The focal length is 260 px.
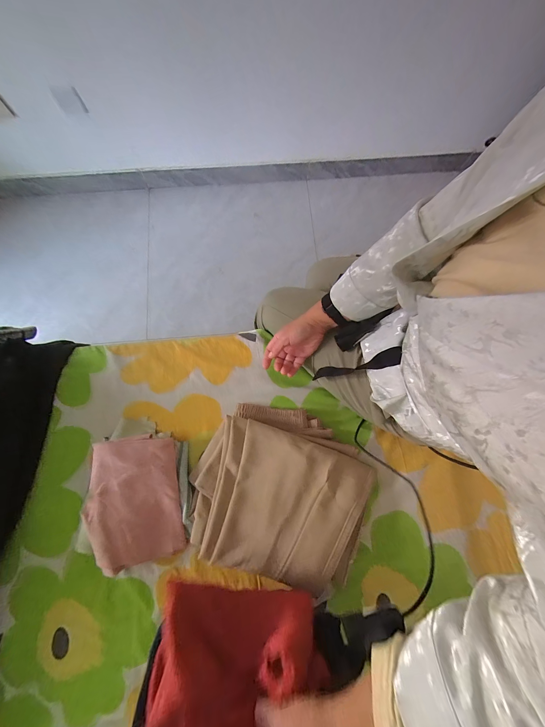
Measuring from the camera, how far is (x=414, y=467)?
56.3 centimetres

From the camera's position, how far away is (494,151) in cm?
21.8

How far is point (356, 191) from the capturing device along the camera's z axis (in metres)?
1.345

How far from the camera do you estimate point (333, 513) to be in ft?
1.658

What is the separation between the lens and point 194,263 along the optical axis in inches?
51.31

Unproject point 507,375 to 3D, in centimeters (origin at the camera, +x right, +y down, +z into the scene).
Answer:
(17.0, 0.9, 19.0)

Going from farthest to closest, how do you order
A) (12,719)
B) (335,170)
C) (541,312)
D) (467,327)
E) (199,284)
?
(335,170), (199,284), (12,719), (467,327), (541,312)

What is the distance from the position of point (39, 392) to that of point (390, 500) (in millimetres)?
863

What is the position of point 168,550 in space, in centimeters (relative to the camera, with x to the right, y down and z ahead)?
(-20.8, 37.4, 52.3)

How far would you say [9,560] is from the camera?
1.727 feet

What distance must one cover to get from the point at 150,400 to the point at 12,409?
33.5cm

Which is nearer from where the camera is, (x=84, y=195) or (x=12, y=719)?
(x=12, y=719)

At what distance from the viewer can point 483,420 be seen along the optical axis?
0.204m

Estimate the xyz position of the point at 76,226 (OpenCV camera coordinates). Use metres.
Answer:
(-1.044, -0.726, 1.390)

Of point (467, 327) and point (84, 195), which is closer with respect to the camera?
point (467, 327)

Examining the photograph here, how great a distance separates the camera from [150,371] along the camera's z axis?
0.611 m

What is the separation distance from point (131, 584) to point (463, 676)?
0.560 meters

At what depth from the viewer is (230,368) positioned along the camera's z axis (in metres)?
0.615

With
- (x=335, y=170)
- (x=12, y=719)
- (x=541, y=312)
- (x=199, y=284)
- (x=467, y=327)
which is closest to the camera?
(x=541, y=312)

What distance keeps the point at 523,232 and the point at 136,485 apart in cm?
63.8

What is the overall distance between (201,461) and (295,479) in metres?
0.197

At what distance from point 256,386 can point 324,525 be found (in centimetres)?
30.8

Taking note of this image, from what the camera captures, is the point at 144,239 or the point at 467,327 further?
the point at 144,239
